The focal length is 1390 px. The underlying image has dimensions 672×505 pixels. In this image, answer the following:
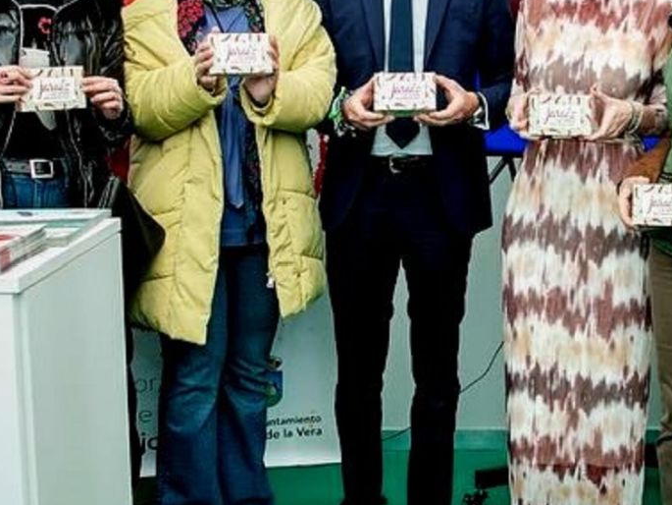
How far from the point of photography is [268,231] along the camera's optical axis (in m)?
3.48

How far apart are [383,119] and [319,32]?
14.1 inches

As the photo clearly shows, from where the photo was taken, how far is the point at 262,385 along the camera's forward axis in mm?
3645

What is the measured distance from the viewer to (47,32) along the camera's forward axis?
3.24m

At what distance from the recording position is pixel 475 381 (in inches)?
190

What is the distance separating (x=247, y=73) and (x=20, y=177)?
57cm

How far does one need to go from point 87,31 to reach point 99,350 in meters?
1.24

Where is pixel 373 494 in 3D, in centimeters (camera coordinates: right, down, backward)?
(10, 63, -365)

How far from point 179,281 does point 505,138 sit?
126cm

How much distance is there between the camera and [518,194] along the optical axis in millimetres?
3344

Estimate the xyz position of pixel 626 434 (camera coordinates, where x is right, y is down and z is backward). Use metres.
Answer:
(0.69, 0.43, -3.25)

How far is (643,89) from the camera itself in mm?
3194

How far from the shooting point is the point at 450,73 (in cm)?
345

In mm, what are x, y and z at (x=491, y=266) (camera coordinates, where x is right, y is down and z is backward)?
(538, 49, -4770)

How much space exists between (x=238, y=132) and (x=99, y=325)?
1.31 metres

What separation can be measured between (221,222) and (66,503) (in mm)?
1493

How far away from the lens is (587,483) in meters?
3.29

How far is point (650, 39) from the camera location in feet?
10.5
